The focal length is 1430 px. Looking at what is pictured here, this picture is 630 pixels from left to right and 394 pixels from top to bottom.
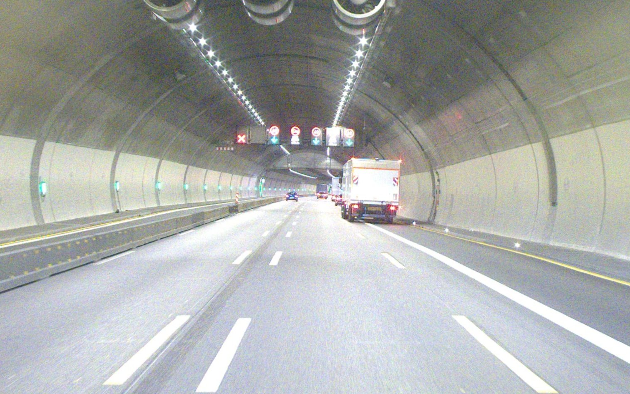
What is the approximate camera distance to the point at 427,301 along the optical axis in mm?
19267

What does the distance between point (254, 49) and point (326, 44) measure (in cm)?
416

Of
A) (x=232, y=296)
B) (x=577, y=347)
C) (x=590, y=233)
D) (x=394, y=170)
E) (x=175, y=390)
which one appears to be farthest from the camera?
(x=394, y=170)

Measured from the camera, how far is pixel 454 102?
195 ft

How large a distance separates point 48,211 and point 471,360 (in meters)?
39.3

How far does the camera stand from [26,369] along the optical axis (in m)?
11.8

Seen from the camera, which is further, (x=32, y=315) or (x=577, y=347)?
(x=32, y=315)

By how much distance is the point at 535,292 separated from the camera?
21334 millimetres

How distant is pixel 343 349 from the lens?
13.6m

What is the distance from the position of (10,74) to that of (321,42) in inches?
1018

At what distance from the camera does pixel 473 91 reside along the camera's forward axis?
51970 millimetres

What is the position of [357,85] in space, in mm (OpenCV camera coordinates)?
(2404, -6204, 79971)

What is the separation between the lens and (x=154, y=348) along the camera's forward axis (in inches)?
527

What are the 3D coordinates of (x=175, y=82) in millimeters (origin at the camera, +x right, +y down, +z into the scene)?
(-6496, -5295, 66445)

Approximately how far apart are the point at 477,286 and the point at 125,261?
30.3 feet

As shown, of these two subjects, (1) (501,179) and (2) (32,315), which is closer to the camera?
(2) (32,315)

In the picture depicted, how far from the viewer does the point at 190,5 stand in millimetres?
36847

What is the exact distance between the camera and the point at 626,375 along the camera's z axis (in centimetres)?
1194

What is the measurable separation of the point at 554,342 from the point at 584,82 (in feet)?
66.5

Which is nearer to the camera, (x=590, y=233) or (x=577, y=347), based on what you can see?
(x=577, y=347)

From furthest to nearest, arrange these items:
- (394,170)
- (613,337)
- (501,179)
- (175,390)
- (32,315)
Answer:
(394,170) → (501,179) → (32,315) → (613,337) → (175,390)

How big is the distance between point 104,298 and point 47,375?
7.70 m

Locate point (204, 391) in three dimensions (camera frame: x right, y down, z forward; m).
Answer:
(-0.82, 1.42, 10.57)
